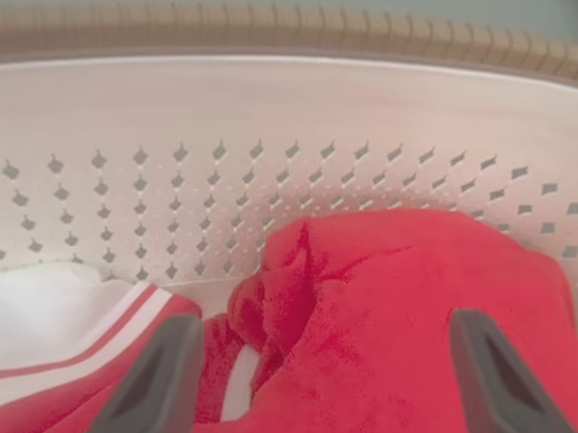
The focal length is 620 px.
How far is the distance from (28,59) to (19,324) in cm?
11.2

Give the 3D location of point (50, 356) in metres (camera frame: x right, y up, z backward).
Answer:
(-0.088, -0.052, -0.235)

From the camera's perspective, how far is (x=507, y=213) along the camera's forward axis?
23.5 centimetres

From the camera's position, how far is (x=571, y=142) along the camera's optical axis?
206 millimetres

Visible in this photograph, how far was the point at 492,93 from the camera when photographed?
200 millimetres

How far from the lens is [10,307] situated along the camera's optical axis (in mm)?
245

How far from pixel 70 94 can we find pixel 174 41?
35 millimetres

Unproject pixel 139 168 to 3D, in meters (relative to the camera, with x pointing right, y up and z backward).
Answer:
(-0.050, 0.016, -0.219)

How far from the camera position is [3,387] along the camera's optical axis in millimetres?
220

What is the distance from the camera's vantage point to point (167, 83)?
0.188 meters

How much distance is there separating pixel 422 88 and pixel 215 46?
6.5 cm

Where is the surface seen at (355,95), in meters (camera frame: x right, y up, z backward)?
(0.022, 0.038, -0.200)

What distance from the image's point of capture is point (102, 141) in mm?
205

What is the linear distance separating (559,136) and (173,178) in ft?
0.440

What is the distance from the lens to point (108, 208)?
0.768 ft

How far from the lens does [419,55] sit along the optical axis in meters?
0.189
